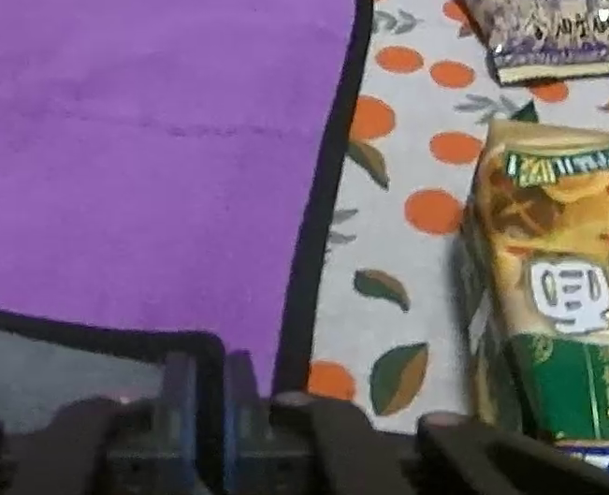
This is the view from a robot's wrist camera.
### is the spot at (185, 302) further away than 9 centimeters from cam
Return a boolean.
true

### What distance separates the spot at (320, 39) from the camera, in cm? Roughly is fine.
30 centimeters

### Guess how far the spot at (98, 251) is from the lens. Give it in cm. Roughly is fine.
22 centimeters

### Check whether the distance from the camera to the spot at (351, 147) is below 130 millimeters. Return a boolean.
false

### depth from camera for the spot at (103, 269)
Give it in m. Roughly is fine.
0.21 meters

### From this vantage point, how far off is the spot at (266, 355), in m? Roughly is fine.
0.19 meters

